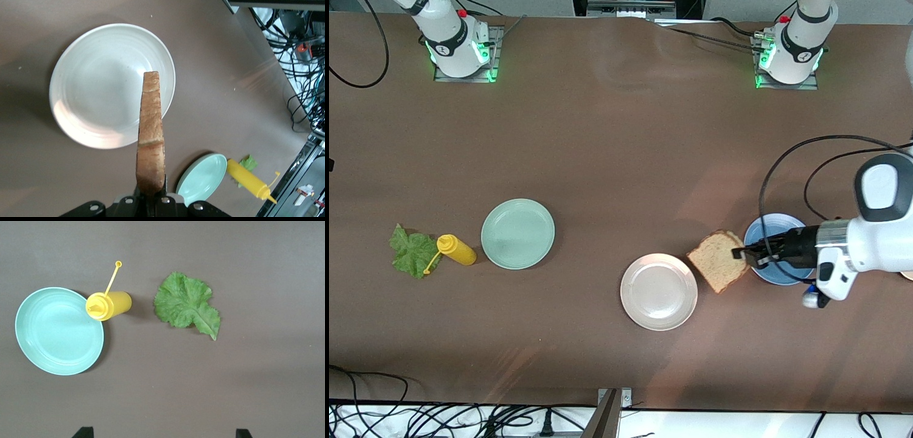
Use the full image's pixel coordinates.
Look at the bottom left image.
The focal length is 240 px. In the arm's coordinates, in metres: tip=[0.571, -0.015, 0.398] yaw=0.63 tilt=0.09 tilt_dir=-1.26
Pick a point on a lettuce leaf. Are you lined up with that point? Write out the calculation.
Lettuce leaf: pixel (187, 306)
Spot straight below the gripper: (181, 336)
Gap right in the image ≈ 0.015 m
Gap up in the image ≈ 0.068 m
Image right, in the arm's axes = (cos(yaw), sin(yaw)) = (cos(0.63), sin(0.63)) = (0.808, 0.589)
Image up, in the arm's axes = (-sin(yaw), cos(yaw)) = (-0.589, 0.808)
Move = gap right × image right + gap up × image up = 0.015 × (0.808, 0.589) + 0.068 × (-0.589, 0.808) = (-0.028, 0.064) m
New position = tip + move = (0.571, -0.015) + (-0.028, 0.064) = (0.543, 0.049) m
Length of the move = √((-0.028)² + 0.064²) = 0.070 m
Lined up (within 0.02 m)? 0.070 ≥ 0.02, so no
